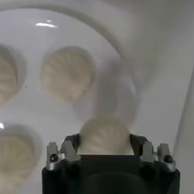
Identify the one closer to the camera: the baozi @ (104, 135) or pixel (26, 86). The baozi @ (104, 135).
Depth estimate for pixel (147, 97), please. About 33.8 centimetres.
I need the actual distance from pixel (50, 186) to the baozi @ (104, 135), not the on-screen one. About 10.5 centimetres.
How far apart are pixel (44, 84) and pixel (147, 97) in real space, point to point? About 19.4 centimetres.
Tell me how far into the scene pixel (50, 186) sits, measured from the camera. About 13.0 centimetres.
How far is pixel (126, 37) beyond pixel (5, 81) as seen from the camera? About 8.7 centimetres.
